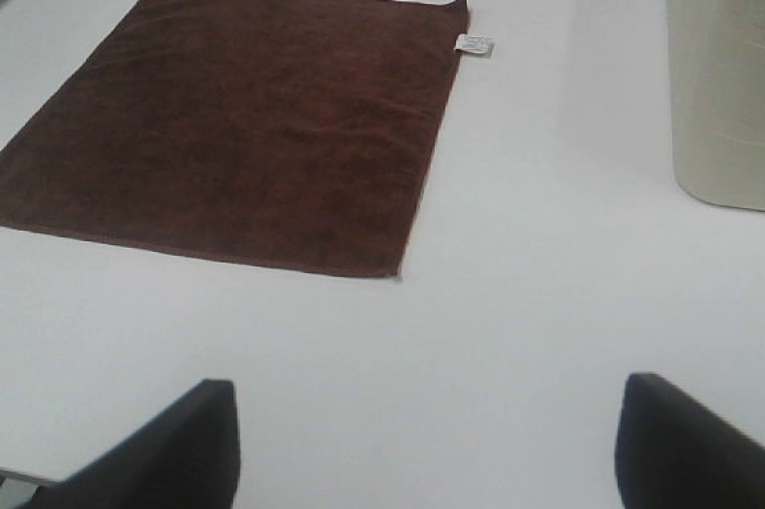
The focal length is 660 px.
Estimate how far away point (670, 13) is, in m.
0.616
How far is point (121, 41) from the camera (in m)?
0.633
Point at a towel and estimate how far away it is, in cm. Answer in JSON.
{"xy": [239, 125], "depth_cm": 54.8}
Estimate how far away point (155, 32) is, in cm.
64.1
